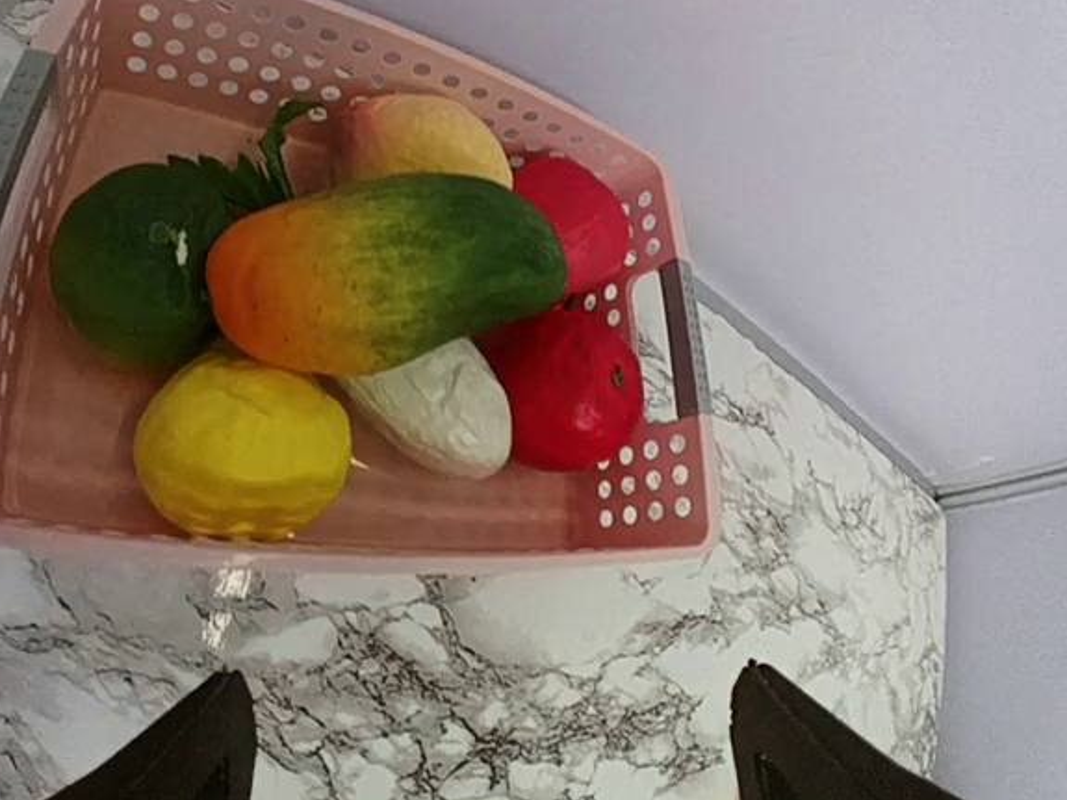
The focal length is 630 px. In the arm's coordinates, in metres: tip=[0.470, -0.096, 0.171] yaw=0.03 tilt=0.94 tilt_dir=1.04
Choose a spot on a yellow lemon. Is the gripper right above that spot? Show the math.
Yellow lemon: at (240, 446)
Going straight down, the gripper lands at: (250, 636)
Gap right in the image ≈ -0.022 m
Gap up in the image ≈ 0.061 m
Image right, in the arm's axes = (cos(yaw), sin(yaw)) = (cos(0.03), sin(0.03)) = (1.000, 0.030)
Image up, in the arm's axes = (-sin(yaw), cos(yaw)) = (-0.030, 1.000)
Move = gap right × image right + gap up × image up = -0.022 × (1.000, 0.030) + 0.061 × (-0.030, 1.000) = (-0.024, 0.060) m
Target = tip + move = (0.470, -0.096) + (-0.024, 0.060) = (0.446, -0.036) m
Distance to move = √((-0.024)² + 0.060²) = 0.065 m
Lined up (within 0.02 m)? 0.065 ≥ 0.02, so no
